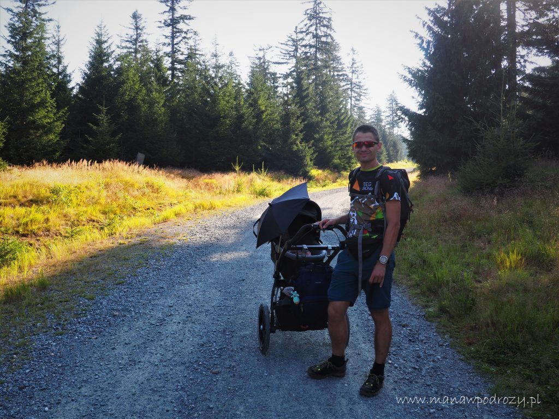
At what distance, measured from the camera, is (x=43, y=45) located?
2153 centimetres

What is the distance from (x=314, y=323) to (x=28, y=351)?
3.39 metres

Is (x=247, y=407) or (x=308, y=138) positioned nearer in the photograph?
(x=247, y=407)

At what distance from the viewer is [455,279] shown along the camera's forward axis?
5414 millimetres

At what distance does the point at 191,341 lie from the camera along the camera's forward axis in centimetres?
400

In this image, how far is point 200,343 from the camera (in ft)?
12.9

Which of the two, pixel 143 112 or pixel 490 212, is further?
pixel 143 112

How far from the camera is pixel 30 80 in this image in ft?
64.8

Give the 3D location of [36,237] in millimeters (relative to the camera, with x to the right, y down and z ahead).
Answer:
(-7116, 807, 9430)

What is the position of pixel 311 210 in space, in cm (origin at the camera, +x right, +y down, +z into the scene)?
(39, 1, 387)

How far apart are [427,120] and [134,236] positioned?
13.9m

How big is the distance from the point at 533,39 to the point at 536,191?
34.3 ft

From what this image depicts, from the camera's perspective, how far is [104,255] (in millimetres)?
7523

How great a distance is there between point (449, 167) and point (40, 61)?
25864 mm

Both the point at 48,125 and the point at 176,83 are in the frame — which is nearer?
the point at 48,125

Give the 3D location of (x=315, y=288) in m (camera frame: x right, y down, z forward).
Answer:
(0.36, 0.80, 3.26)

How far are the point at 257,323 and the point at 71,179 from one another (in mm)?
11877

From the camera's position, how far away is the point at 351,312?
4766 millimetres

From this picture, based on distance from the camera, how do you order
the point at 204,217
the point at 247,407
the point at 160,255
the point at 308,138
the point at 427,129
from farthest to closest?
the point at 308,138 > the point at 427,129 > the point at 204,217 > the point at 160,255 > the point at 247,407

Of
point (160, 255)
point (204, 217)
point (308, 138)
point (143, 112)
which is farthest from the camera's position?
point (308, 138)

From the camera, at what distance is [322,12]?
39.9 m

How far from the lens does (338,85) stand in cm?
4550

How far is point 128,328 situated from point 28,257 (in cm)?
465
